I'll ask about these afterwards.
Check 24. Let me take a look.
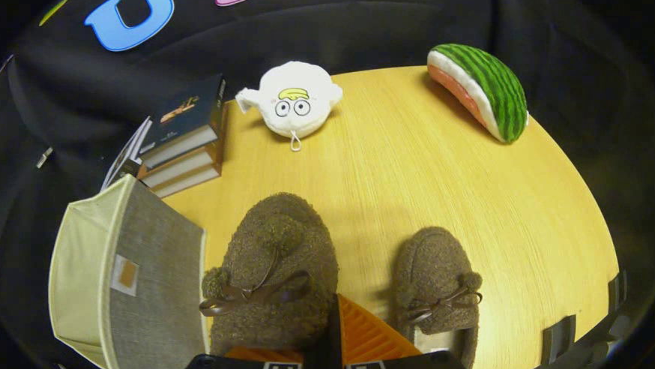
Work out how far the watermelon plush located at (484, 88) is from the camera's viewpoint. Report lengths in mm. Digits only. 333
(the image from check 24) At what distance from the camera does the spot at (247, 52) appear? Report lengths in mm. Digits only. 604
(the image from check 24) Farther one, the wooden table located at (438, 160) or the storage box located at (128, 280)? wooden table
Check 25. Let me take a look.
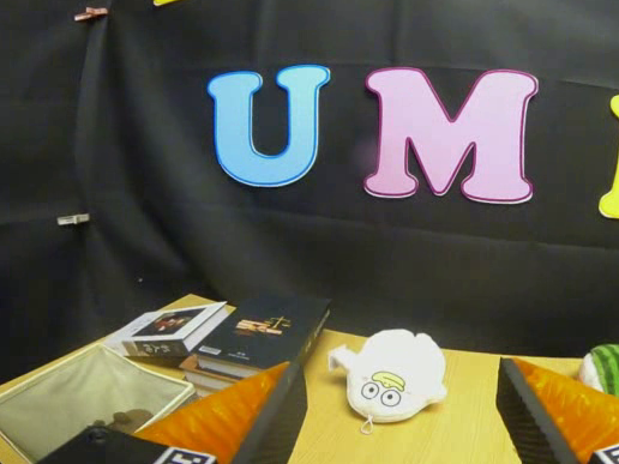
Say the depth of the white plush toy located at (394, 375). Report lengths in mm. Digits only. 546
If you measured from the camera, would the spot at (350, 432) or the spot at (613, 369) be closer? spot at (613, 369)
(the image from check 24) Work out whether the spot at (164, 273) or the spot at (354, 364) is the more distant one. spot at (164, 273)
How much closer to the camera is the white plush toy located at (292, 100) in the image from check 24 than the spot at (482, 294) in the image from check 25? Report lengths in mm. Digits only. 401
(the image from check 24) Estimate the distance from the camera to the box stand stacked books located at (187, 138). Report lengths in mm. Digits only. 366
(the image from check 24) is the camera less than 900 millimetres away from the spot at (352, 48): yep
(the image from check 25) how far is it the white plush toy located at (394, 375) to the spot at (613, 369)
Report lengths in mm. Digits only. 325
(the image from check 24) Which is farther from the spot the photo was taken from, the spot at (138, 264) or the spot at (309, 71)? spot at (309, 71)
